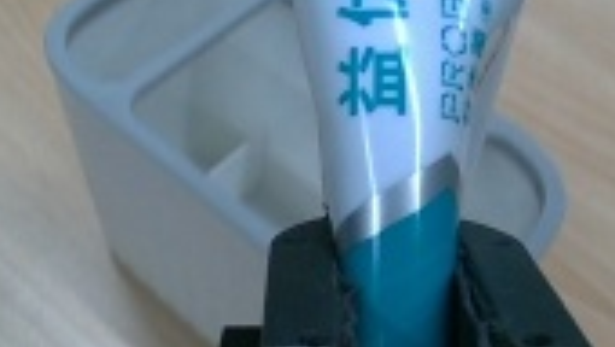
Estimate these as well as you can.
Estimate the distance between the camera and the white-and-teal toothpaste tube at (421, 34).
9.3 centimeters
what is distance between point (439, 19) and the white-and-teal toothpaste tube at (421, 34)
0.3 centimeters
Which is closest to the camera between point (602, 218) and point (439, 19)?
point (439, 19)
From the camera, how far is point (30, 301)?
30.2 centimeters
